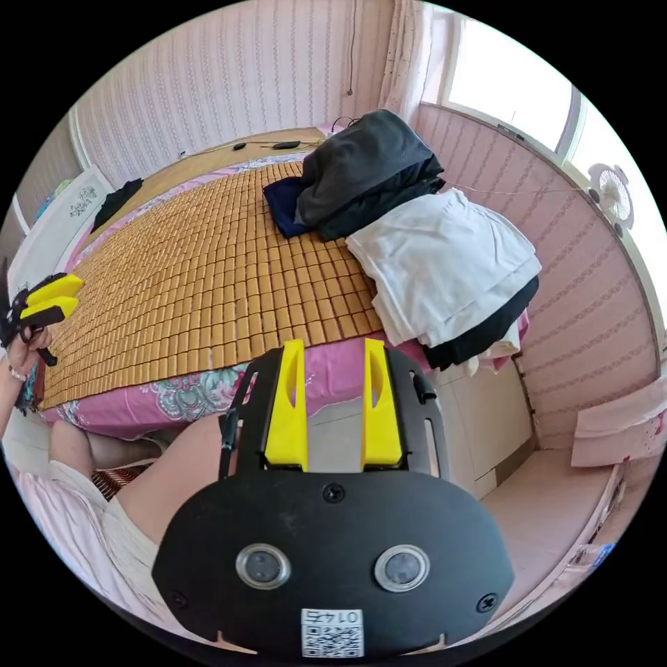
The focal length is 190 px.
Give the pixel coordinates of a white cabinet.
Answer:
(479, 423)

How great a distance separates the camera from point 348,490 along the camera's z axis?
0.145 feet

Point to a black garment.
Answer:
[487, 333]
